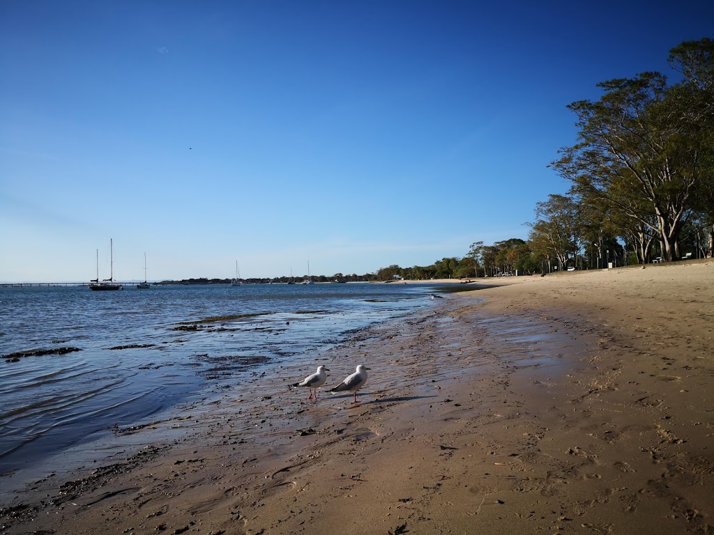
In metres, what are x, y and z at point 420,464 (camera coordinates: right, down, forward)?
(0.60, 1.86, 3.87)

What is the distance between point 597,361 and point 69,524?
24.7 feet

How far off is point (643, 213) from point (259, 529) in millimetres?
47201

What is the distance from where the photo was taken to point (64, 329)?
2094cm

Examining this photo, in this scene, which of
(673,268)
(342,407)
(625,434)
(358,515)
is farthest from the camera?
(673,268)

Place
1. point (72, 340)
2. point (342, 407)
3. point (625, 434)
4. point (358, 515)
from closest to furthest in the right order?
point (358, 515)
point (625, 434)
point (342, 407)
point (72, 340)

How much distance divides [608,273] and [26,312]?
50.5m

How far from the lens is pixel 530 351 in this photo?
890 centimetres

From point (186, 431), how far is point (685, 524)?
553 centimetres

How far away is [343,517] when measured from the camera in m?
3.10

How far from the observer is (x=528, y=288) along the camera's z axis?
39.2m

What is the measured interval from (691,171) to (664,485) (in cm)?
3880

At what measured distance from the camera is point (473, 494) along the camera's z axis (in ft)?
10.5

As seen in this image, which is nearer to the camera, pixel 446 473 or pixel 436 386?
pixel 446 473

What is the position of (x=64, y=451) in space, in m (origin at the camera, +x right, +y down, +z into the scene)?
(-3.76, 2.37, 5.27)

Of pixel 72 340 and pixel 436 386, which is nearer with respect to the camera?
pixel 436 386

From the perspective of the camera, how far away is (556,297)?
76.8 feet

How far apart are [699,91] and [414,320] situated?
20.7 m

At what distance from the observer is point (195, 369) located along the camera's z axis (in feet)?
34.5

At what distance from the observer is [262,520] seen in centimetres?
321

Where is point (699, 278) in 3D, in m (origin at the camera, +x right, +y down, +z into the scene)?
(15.59, 0.49, 18.70)

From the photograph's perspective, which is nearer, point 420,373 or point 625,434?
point 625,434

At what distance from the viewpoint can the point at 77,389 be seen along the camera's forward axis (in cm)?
864
